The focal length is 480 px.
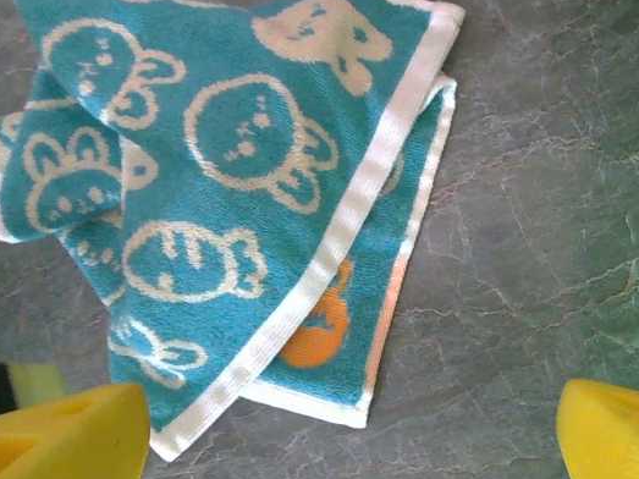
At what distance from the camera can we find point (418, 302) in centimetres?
21.6

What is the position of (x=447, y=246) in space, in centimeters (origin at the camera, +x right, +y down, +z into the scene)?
(5.8, 0.3, 21.2)

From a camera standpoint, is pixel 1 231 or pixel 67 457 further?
pixel 1 231

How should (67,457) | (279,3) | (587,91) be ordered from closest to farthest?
(67,457), (587,91), (279,3)

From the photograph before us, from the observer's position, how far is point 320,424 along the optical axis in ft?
0.751

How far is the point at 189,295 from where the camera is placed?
0.670 ft

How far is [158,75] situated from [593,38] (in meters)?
0.188

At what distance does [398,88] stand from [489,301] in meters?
0.101

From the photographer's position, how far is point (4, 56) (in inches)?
11.84

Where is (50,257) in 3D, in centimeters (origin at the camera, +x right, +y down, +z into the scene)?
(-15.4, 1.0, 28.4)

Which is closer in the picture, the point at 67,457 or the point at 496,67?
the point at 67,457

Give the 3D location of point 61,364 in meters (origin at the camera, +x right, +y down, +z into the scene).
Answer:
(-0.144, 0.070, 0.278)

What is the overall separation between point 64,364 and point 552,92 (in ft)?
0.950

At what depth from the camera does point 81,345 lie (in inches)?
10.81

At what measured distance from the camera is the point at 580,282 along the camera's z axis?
0.637ft

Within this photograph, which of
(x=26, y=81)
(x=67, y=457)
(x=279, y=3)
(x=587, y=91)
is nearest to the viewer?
(x=67, y=457)

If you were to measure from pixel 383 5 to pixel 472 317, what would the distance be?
5.77 inches

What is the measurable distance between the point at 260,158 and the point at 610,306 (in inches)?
6.17

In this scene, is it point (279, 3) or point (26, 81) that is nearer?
point (279, 3)

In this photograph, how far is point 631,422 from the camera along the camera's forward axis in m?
0.070

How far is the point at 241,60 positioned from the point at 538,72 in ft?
0.423

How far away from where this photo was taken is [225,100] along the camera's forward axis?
196 millimetres

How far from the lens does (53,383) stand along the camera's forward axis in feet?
0.634
